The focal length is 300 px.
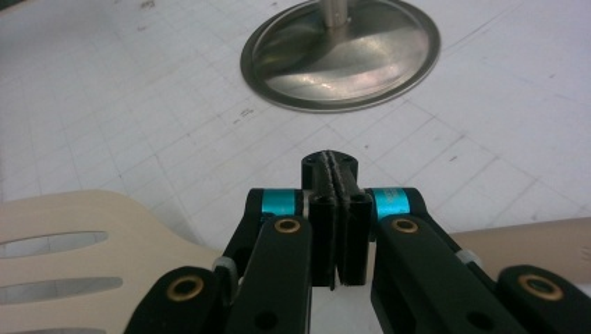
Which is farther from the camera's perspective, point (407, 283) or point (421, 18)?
point (421, 18)

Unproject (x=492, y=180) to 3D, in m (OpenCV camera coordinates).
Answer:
(0.096, 0.007, 0.147)

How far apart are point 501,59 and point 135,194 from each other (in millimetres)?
245

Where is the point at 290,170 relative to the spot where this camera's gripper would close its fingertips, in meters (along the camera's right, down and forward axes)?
(-0.011, -0.004, 0.058)

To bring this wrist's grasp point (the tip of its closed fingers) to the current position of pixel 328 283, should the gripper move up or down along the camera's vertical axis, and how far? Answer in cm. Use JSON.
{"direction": "down", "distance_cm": 2.3}

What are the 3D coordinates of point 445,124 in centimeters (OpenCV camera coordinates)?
(8.5, -2.4, 17.1)

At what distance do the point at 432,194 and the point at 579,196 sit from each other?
0.062 meters

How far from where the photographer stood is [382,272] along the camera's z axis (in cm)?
6.8

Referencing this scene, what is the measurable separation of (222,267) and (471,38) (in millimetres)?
234

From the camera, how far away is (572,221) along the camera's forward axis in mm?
123

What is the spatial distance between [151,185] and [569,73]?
25.8 cm

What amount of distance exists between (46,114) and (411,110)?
10.94 inches

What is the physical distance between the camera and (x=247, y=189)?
0.167m

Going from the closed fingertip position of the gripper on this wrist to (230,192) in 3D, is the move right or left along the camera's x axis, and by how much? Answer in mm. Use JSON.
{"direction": "left", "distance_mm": 45}

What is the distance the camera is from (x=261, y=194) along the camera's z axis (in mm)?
85

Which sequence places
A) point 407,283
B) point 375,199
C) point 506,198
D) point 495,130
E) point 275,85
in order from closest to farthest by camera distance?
point 407,283 < point 375,199 < point 506,198 < point 495,130 < point 275,85

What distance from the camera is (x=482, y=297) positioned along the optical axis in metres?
0.048

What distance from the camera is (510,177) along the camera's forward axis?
0.480 feet

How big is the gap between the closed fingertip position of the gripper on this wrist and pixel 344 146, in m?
0.067

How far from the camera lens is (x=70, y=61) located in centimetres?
28.9

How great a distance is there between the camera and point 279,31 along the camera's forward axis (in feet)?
0.825

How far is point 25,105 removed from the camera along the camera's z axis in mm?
257

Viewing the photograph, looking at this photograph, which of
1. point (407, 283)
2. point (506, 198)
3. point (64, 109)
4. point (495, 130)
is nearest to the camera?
point (407, 283)

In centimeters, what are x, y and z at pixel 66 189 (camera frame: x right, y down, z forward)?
(-14.5, 1.5, 19.0)

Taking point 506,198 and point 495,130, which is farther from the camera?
point 495,130

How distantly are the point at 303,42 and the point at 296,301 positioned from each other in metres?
0.220

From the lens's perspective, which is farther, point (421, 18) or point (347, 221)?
point (421, 18)
